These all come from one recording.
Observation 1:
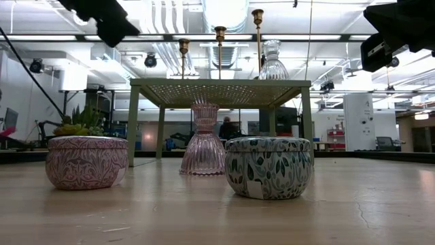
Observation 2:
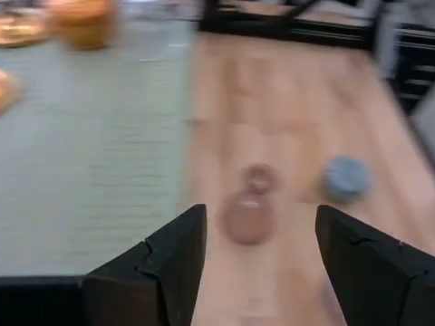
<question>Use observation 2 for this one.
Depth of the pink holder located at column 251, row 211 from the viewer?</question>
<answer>About 37.7 centimetres</answer>
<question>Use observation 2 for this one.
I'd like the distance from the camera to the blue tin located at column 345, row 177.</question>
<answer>About 36.9 centimetres</answer>
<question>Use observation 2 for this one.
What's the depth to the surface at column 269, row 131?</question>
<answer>About 47.5 centimetres</answer>
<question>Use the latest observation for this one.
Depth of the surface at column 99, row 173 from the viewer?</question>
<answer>About 22.2 centimetres</answer>
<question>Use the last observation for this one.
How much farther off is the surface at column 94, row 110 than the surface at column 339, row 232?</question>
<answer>About 17.9 centimetres</answer>
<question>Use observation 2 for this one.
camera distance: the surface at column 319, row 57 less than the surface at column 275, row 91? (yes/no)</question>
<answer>No</answer>
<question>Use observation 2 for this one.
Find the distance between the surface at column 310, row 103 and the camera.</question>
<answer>About 53.2 centimetres</answer>
